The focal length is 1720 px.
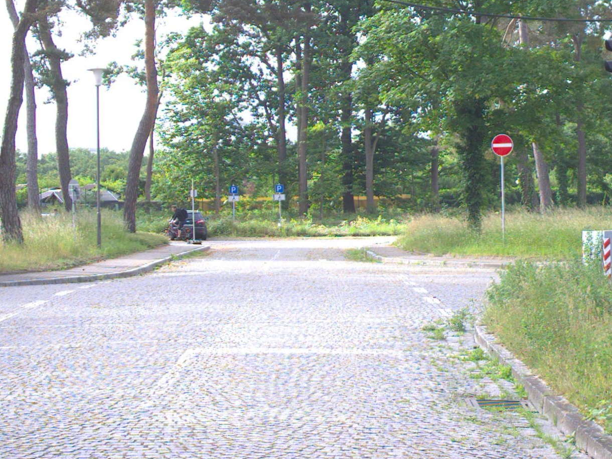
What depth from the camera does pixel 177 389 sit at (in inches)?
553

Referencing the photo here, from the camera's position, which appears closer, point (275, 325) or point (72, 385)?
point (72, 385)

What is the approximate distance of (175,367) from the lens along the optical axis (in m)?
16.0

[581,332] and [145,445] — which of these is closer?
[145,445]

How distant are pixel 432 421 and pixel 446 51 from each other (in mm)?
38755

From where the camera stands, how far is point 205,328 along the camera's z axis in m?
20.7

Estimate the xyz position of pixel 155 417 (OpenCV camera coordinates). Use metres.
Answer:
(-1.06, 1.32, 12.17)

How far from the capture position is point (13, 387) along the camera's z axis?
48.4 feet

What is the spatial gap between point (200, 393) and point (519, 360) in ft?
12.6

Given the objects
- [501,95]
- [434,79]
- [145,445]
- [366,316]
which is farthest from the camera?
[434,79]

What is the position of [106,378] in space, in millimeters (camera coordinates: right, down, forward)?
(-1749, 1299, 15105)

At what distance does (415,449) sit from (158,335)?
31.6 feet

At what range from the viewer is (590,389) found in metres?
13.0

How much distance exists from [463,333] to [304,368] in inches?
200

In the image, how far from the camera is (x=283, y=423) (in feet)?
39.1

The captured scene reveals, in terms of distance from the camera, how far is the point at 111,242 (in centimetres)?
5048

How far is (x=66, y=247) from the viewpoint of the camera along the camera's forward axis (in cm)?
4388

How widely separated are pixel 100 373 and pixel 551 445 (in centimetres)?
537

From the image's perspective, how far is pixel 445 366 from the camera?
652 inches

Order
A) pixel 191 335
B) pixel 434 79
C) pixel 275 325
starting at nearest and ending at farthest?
pixel 191 335 → pixel 275 325 → pixel 434 79

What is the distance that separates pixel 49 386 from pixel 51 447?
4010 mm

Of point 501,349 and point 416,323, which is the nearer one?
point 501,349

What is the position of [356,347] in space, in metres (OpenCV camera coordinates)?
(0.54, 1.25, 18.24)
